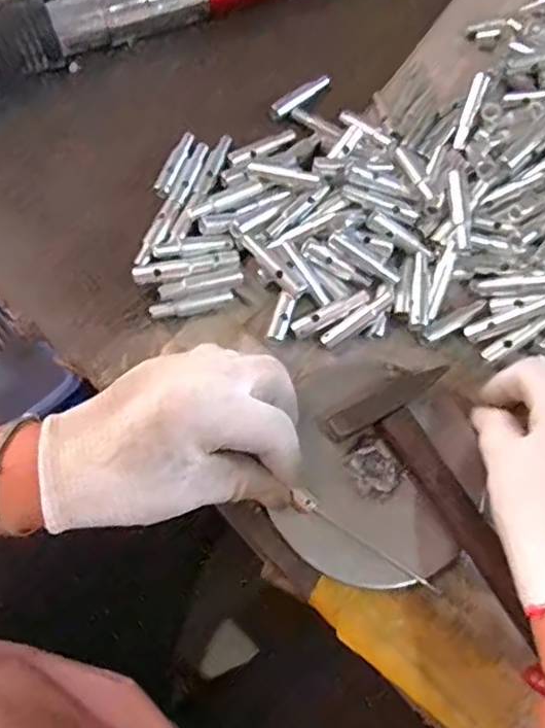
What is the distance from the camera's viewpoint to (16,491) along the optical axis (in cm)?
27.3

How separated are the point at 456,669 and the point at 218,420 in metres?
0.188

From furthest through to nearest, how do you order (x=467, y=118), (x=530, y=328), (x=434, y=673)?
(x=467, y=118) → (x=530, y=328) → (x=434, y=673)

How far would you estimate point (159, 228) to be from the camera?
0.380 meters

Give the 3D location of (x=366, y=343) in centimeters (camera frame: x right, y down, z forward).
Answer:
(5.8, -1.3, 36.8)

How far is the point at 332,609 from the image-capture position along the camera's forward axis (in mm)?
319

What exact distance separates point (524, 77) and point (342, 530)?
1.056 ft

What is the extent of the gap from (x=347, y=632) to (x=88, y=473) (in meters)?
0.164

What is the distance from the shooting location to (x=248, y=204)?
1.256 ft

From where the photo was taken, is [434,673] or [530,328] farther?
[530,328]

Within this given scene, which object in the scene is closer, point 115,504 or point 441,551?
point 115,504

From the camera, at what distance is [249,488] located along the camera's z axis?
30.7cm

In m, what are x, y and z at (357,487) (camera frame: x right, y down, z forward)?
(0.048, 0.070, 0.334)

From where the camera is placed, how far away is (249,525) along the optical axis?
13.31 inches

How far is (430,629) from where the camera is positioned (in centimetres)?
32.1

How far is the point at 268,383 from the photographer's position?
0.304 m

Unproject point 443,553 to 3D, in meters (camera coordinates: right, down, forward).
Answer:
(0.093, 0.103, 0.322)

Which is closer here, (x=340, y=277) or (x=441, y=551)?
(x=441, y=551)

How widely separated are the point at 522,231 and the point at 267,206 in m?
0.163

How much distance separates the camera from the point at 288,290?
1.225 feet

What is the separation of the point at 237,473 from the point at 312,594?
0.273 feet

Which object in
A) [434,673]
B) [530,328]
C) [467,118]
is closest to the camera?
[434,673]

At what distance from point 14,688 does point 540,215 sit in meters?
0.414
